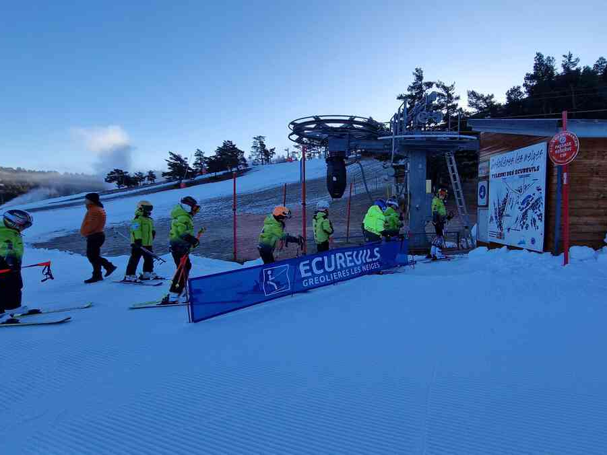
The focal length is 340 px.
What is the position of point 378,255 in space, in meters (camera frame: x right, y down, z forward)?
(1.72, 0.64, 7.74)

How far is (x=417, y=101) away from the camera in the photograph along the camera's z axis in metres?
11.7

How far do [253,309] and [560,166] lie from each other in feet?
25.0

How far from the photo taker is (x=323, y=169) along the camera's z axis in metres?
48.1

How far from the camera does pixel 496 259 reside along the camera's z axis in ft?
26.7

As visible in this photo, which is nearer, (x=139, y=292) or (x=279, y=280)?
(x=279, y=280)

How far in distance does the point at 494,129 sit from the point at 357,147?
422 cm

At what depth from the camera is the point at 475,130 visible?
10011 millimetres

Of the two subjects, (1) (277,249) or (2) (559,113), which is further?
(2) (559,113)

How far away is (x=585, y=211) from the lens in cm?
775

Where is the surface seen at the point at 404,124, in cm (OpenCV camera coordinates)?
(332, -338, 1102)

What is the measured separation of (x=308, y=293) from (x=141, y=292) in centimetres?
322

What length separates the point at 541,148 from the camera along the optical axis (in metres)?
7.98

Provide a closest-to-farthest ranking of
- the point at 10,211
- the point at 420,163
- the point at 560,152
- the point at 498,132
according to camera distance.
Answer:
1. the point at 10,211
2. the point at 560,152
3. the point at 498,132
4. the point at 420,163

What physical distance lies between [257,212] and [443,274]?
68.8ft

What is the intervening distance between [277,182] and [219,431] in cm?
3915

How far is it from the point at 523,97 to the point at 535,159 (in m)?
39.0

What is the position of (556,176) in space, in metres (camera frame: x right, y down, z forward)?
(6.02, -1.21, 7.71)

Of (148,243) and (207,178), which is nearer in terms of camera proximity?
(148,243)

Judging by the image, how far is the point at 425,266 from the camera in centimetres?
835

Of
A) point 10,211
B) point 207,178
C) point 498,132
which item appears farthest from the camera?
point 207,178

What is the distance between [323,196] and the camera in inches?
1239

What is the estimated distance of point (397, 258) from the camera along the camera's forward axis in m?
8.25
